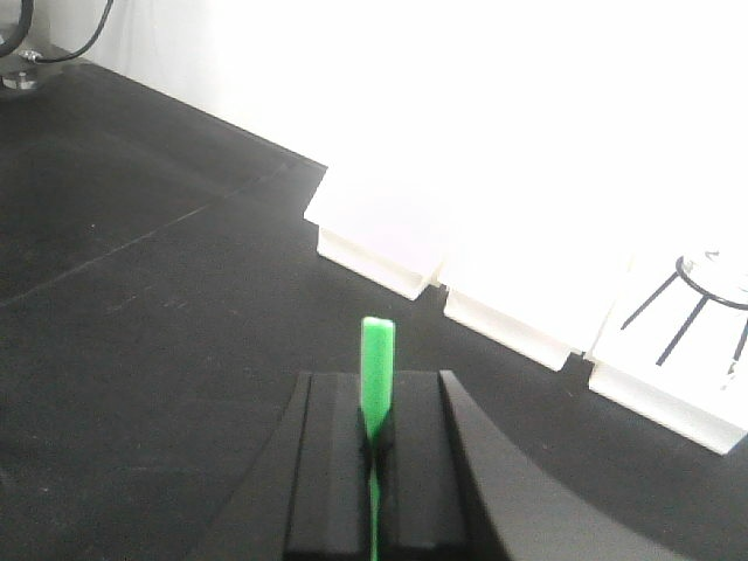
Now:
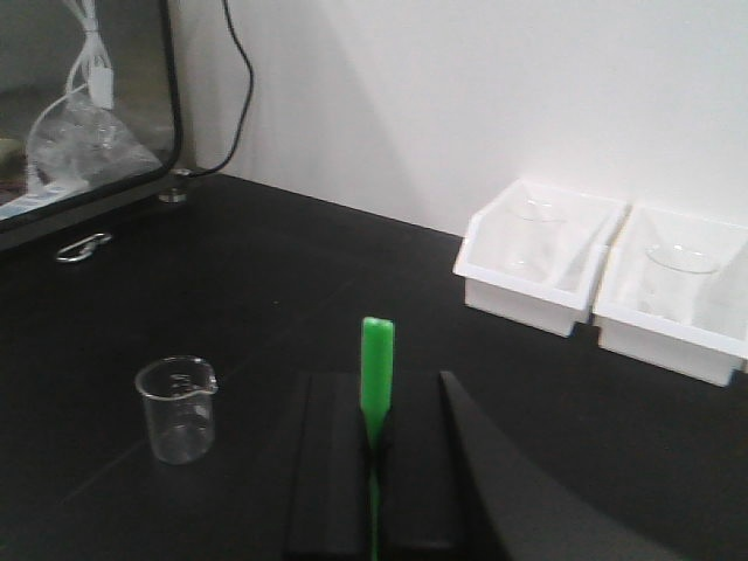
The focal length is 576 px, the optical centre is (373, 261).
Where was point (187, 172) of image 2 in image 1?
[34, 55]
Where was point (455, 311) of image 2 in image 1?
[306, 258]
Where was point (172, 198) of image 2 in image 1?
[19, 84]
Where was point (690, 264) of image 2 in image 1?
[549, 239]
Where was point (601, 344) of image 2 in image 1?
[445, 312]
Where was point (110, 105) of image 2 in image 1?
out of view
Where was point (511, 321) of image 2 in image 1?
[360, 277]
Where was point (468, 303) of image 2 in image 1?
[319, 251]
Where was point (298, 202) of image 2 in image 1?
[171, 109]
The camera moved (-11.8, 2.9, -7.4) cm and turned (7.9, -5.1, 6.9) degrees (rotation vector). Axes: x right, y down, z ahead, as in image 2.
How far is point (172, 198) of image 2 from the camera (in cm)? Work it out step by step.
Same point in image 1: (19, 84)
Lens distortion: small
With the camera's turn undone = (19, 84) rotated by (-7.9, 5.1, -6.9) degrees = (82, 211)
Disparity in x = 82 - 172 = -90 px
Pixels from centre = 82 - 373 = -291 px
Depth = (focal length × move right - pixels from centre × move ahead) / disparity = (576 × (-11.8) - (-291) × (-7.4)) / (-90) = (-6796.8 - 2153.4) / (-90) = -8950.2 / (-90) = 99.4 cm
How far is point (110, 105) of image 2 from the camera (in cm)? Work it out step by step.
Same point in image 1: out of view, so can't triangulate
Depth ≈ 86.0 cm
